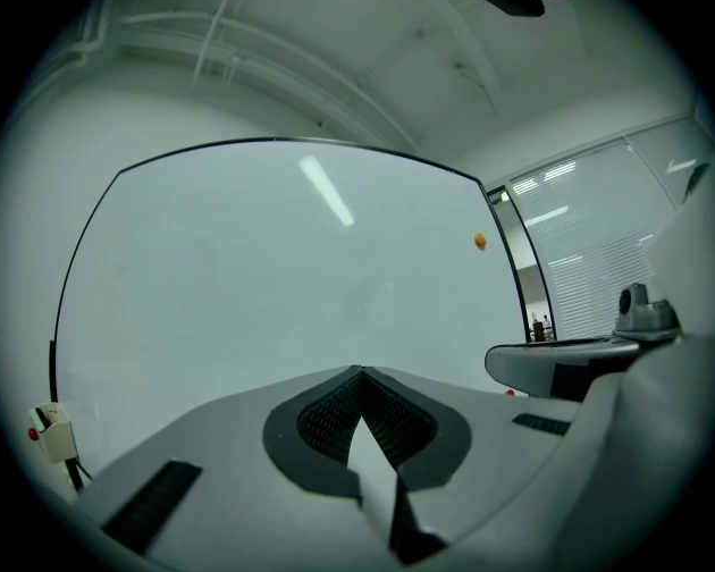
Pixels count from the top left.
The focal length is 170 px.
Give me the depth of the orange magnet at (481, 240). Measure in mm. Return JSON.

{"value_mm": 302}

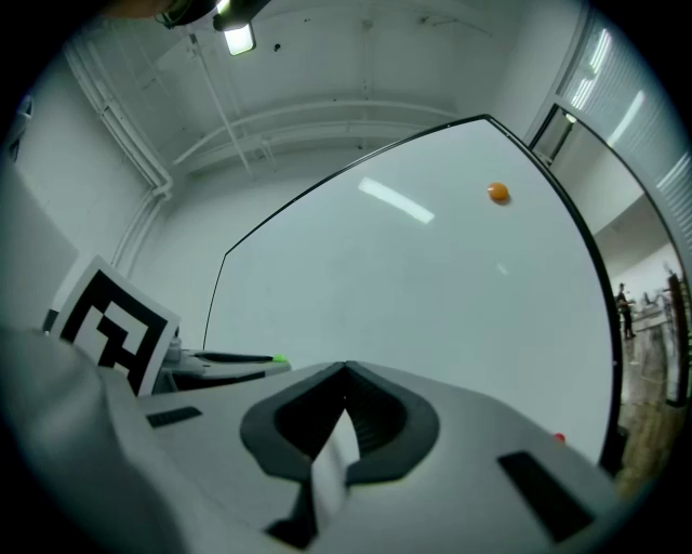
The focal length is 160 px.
Give me the depth of the spot at pixel (401, 207). Measure in mm. Return JSON.

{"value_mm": 248}

